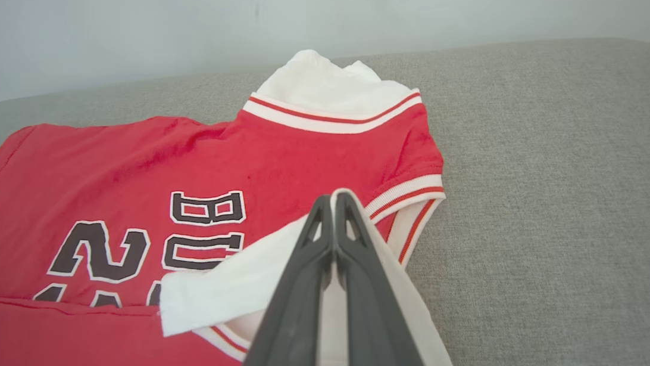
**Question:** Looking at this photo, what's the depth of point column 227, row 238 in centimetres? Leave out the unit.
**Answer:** 20.1

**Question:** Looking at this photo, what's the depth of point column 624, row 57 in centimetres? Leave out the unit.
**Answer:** 26.9

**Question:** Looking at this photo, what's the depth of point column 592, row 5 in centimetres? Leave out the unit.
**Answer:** 37.4

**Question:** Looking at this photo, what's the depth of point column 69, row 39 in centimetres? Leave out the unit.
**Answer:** 50.0

